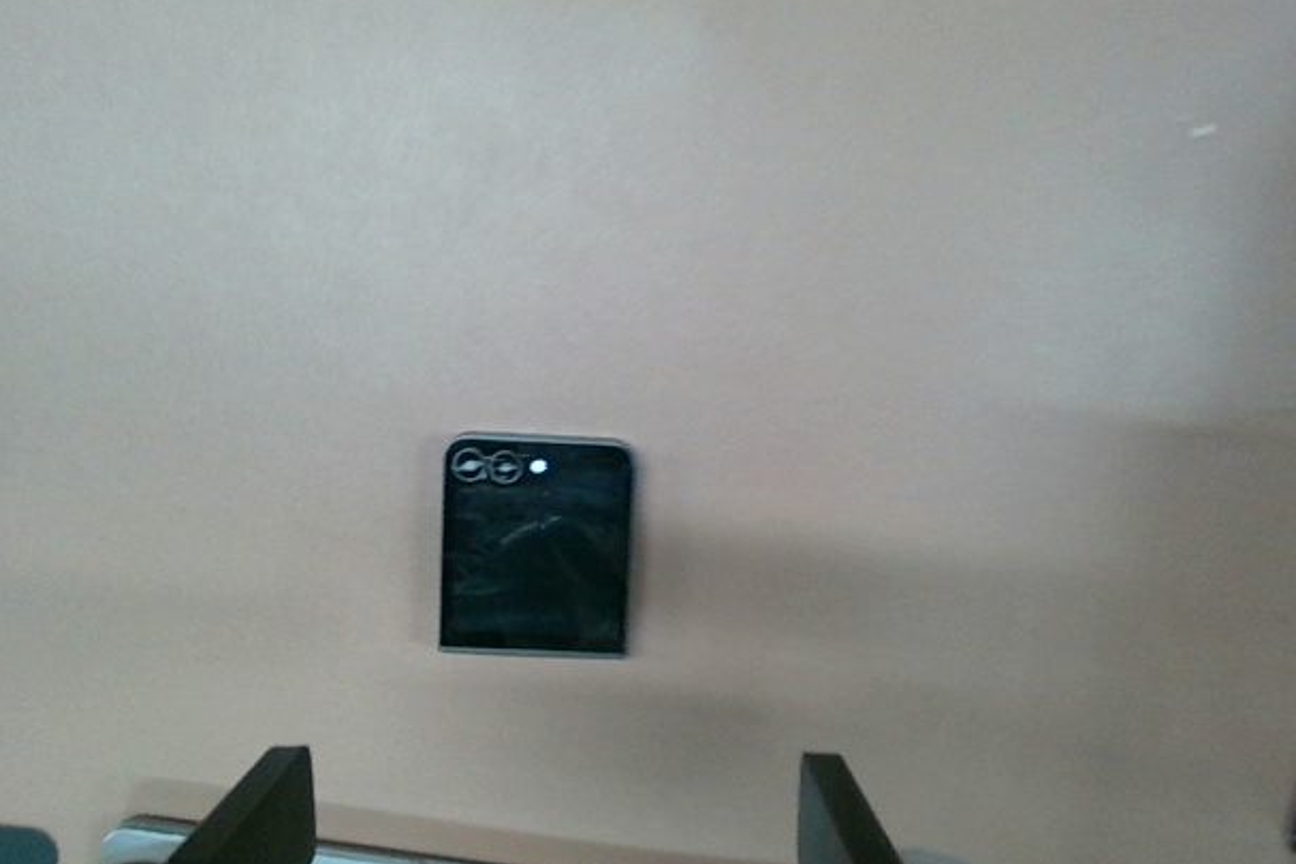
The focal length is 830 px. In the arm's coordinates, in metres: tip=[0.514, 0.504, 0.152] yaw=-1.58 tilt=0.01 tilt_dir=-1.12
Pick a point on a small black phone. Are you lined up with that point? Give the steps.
Small black phone: at (536, 547)
Going straight down, the gripper lands at: (581, 583)
Error right in the picture: about -0.016 m
Error up in the picture: about 0.015 m
Picture right, in the arm's axes = (cos(yaw), sin(yaw)) = (cos(-1.58), sin(-1.58)) = (-0.009, -1.000)
Picture up, in the arm's axes = (-sin(yaw), cos(yaw)) = (1.000, -0.009)
Move = error right * picture right + error up * picture up = -0.016 * (-0.009, -1.000) + 0.015 * (1.000, -0.009) = (0.015, 0.016) m
Goal = tip + move = (0.514, 0.504) + (0.015, 0.016) = (0.529, 0.520) m
Distance to move = sqrt(0.015^2 + 0.016^2) = 0.022 m
Lined up (within 0.02 m)? 0.022 >= 0.02, so no
